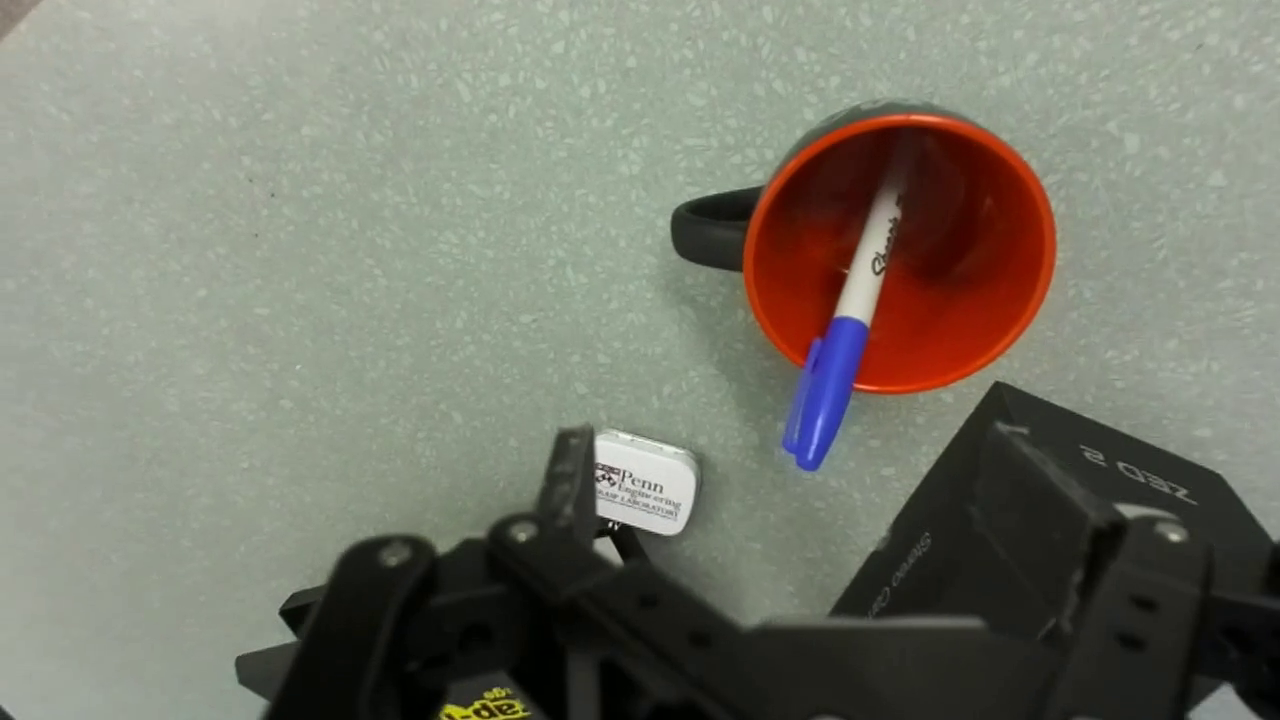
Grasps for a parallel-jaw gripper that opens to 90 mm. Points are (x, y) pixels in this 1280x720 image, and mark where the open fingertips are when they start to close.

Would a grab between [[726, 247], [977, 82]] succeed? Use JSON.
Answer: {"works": true}

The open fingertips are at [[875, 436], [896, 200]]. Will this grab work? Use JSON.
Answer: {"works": true}

